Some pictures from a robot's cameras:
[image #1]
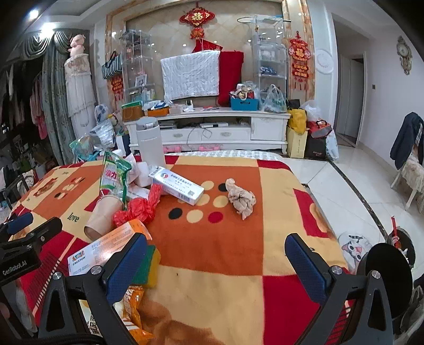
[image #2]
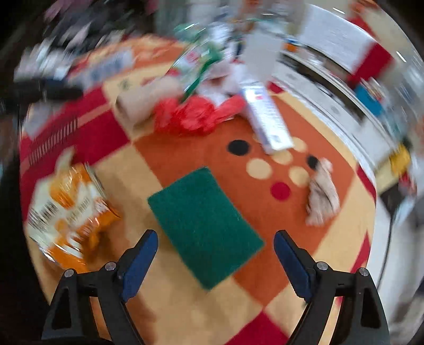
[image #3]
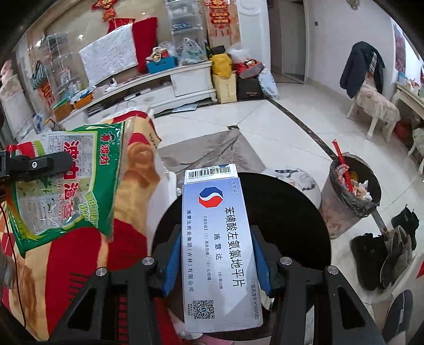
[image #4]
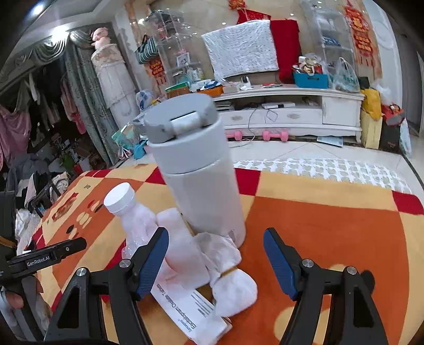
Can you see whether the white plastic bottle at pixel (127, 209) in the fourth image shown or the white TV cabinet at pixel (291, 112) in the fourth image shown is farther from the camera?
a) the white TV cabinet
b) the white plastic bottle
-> a)
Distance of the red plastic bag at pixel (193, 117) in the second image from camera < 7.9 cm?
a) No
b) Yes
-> a)
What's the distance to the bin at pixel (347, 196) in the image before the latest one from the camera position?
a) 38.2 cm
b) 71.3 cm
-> a)
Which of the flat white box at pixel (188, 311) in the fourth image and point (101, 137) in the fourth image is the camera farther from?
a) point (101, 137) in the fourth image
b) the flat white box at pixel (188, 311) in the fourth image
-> a)
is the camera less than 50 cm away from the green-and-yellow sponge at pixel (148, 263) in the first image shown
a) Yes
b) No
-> a)
